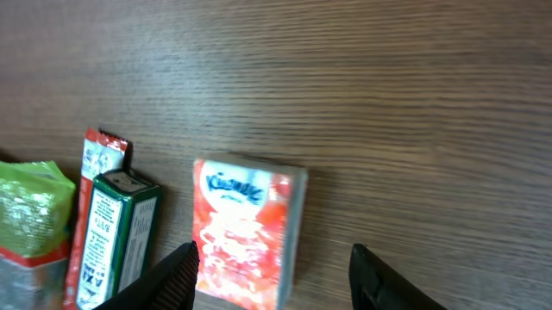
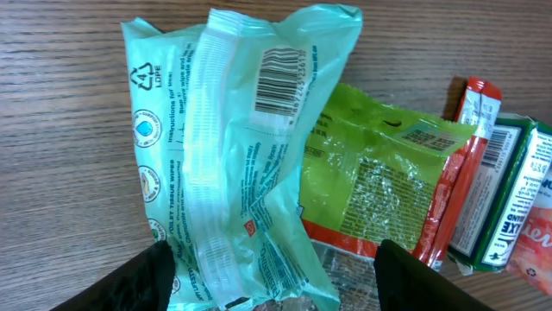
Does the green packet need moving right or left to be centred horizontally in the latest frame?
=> left
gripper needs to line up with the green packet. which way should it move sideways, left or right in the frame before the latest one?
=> left
